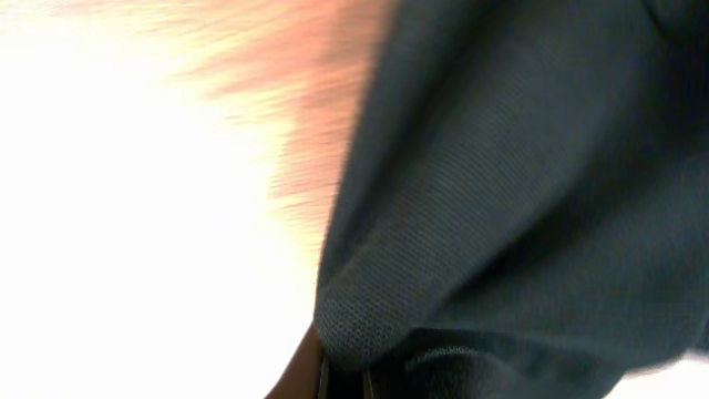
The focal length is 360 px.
- Say the depth of point (98, 369). (in centimetres) Reply in plain English.
- Roughly 14.9 centimeters from the viewpoint.
- What distance separates point (140, 210) from the camera? (in centimetres) Reply in plain English.
- Approximately 13.5 centimeters.
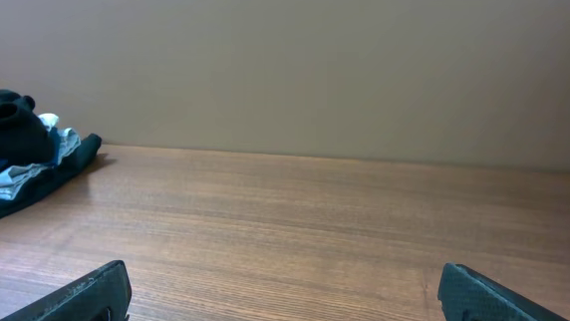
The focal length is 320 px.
- Say the depth of point (16, 48). (in centimetres) Reply in plain English.
- Roughly 68.0 centimeters from the viewpoint.
- What distance separates point (311, 93) from the camera? (in centimetres) Reply in plain English.
- Approximately 58.4 centimeters.
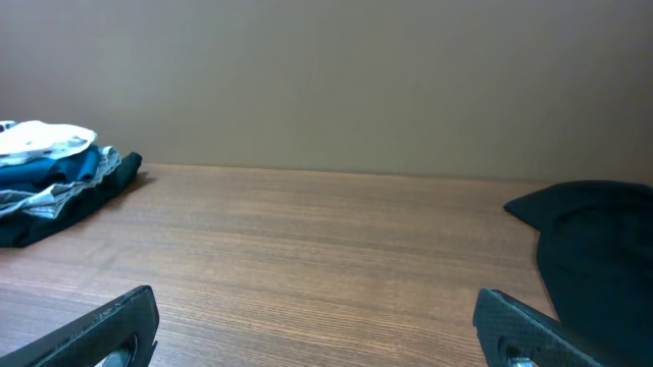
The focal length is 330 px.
- Say the depth of point (215, 284). (in centimetres) Reply in plain English.
- Roughly 37.2 centimeters from the viewpoint.
- What distance separates point (589, 207) from the camera? (in centimetres) Reply in plain English.
- Approximately 45.9 centimeters.
